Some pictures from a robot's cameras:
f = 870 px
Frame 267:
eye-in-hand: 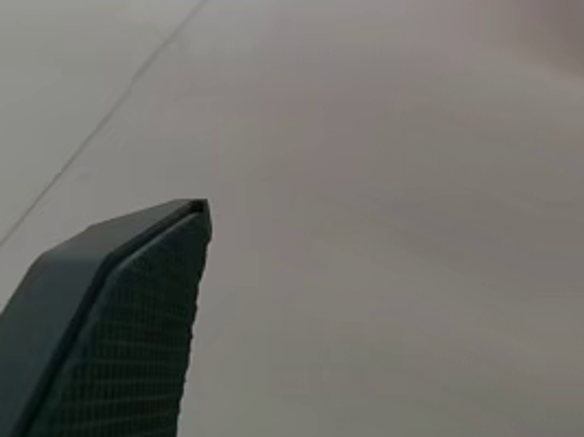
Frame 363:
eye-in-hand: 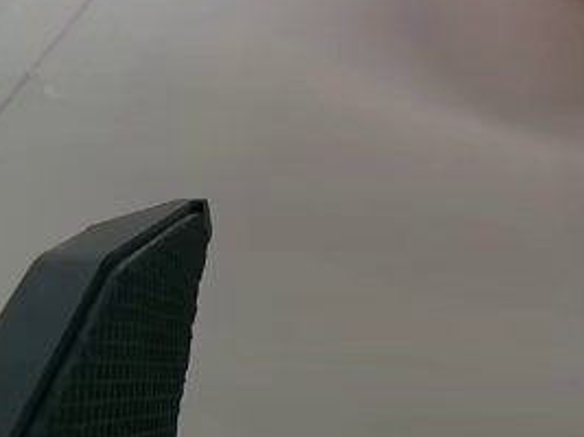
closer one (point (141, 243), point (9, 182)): point (141, 243)
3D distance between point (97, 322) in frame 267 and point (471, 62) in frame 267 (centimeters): 21.9
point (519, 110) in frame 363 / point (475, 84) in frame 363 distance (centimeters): 1.7
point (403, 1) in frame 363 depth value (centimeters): 28.7
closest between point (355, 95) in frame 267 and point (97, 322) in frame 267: point (97, 322) in frame 267
